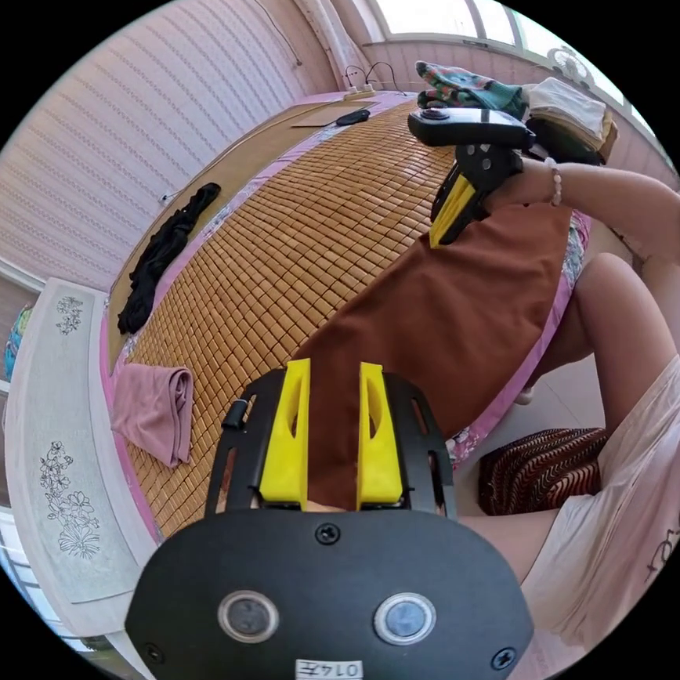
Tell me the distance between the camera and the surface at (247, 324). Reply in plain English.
The surface at (247, 324) sits about 45.4cm away.
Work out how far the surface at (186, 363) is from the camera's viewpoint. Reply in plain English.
Estimated at 49.0cm.
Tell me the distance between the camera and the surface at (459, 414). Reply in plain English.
Around 26.8cm.
